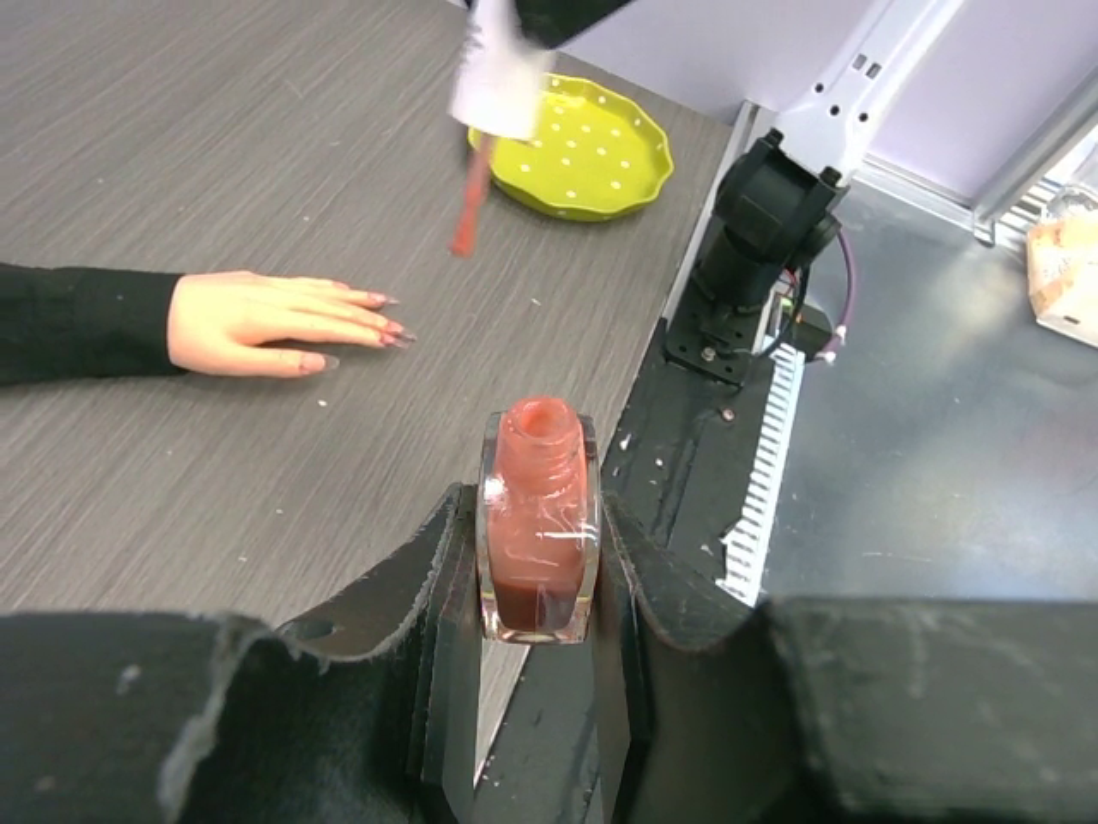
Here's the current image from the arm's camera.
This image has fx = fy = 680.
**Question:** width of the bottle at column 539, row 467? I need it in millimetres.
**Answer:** 20 mm.

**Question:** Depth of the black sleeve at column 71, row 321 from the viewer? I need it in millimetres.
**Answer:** 391 mm.

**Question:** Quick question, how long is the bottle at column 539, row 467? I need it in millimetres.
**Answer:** 42 mm.

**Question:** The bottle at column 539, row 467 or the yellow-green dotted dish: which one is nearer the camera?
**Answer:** The bottle.

